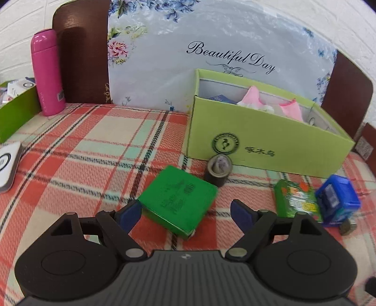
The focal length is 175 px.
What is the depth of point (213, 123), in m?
0.199
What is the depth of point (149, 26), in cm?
24.4
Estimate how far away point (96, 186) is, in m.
0.183
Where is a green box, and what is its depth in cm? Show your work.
Location: (179, 203)
Edges: (152, 182), (204, 216)
Size in the image = √((204 - 152)² + (216 - 182)²) = 62 px
Real size ≈ 6.3 cm
Depth = focal length × real size / size in the image = 175 × 6.3 / 62 = 17.8 cm
